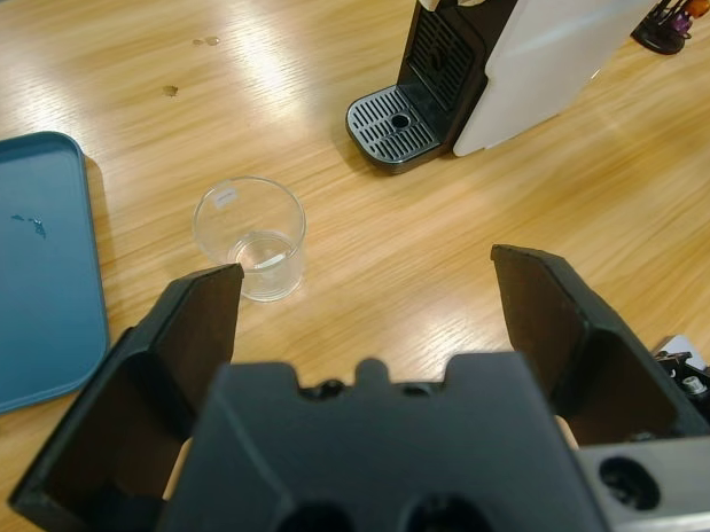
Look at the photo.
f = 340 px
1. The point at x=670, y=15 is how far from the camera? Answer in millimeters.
477
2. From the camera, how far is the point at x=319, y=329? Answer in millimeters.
292
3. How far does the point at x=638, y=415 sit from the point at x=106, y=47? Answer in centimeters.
52
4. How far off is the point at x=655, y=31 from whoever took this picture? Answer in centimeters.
50
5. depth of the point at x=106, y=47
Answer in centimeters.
38
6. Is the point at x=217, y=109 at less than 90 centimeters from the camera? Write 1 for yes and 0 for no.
1
